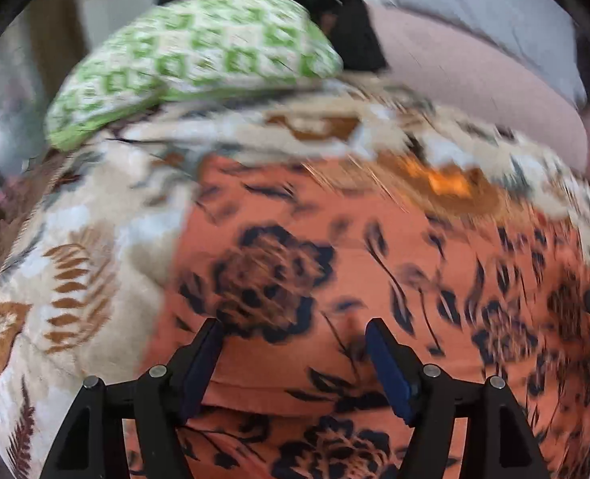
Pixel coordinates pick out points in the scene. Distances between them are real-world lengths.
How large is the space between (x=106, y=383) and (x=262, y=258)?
138 millimetres

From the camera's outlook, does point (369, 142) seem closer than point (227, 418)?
No

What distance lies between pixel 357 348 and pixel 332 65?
327 mm

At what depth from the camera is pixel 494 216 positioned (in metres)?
0.192

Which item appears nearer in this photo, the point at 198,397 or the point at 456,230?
the point at 198,397

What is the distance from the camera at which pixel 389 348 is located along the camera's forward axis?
86 millimetres

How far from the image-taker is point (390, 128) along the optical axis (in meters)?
0.269

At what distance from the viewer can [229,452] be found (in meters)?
0.087

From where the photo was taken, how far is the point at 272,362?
11.4cm

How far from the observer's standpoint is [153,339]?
116mm

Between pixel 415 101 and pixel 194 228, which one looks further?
pixel 415 101

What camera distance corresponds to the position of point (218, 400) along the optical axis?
100mm

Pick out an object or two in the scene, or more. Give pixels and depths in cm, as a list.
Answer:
- leaf blanket (92, 243): 18.1 cm
- orange flower cloth (373, 262): 14.3 cm

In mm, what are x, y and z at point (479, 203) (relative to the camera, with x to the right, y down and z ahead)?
(189, -41, 200)

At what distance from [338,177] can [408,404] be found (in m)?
0.176

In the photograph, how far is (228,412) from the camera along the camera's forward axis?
99 millimetres

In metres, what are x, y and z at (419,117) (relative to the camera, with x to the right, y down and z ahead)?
(0.185, -0.187, 0.304)

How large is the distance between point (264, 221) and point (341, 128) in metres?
0.171
